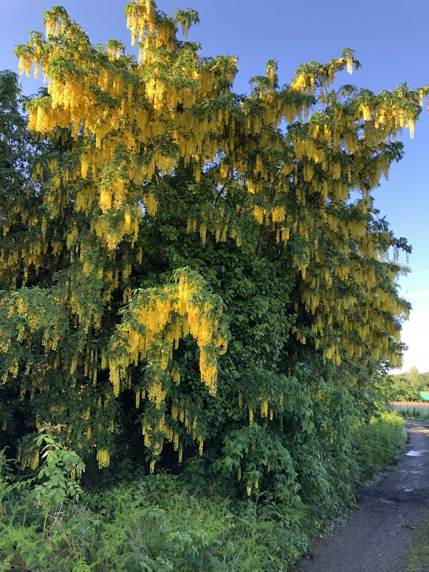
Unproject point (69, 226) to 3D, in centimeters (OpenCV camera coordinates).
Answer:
(-245, -100, 637)

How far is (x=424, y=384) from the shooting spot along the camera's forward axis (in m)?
77.2

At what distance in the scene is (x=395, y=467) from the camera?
11.7m

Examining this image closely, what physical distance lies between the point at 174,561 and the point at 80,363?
9.75 feet

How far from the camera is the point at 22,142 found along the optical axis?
7.64 m

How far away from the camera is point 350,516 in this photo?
7.05 metres

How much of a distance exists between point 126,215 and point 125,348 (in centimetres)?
176

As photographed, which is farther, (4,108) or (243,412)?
(4,108)

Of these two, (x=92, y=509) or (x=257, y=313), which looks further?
(x=257, y=313)

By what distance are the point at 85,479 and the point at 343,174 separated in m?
6.85

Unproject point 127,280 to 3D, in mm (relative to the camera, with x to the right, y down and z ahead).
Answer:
(-1353, -82, 5918)

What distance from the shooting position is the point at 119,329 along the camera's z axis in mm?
4660

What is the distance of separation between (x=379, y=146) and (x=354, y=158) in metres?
0.48

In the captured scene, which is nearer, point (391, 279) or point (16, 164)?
point (16, 164)

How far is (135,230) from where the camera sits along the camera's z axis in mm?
5211

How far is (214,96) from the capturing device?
6512 mm

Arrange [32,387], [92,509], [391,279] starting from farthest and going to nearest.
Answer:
[391,279] → [32,387] → [92,509]

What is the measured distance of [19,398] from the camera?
5.80 m

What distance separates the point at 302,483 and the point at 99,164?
19.6 ft

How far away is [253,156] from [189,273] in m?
3.59

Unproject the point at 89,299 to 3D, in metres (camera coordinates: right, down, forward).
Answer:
(-1.69, 0.19, 5.14)

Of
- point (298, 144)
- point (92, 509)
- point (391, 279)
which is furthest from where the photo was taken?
point (391, 279)

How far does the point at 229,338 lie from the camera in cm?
483
